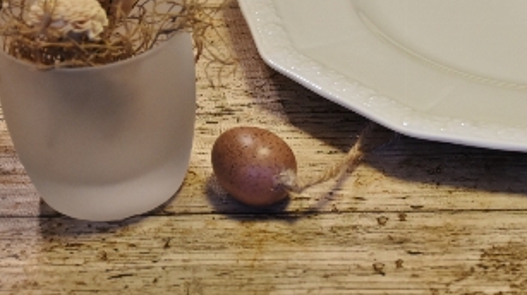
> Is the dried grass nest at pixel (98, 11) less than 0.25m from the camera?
no
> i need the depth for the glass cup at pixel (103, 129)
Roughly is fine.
About 0.51m from the camera.
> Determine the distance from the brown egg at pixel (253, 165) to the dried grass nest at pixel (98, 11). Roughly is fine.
Close to 0.08m.
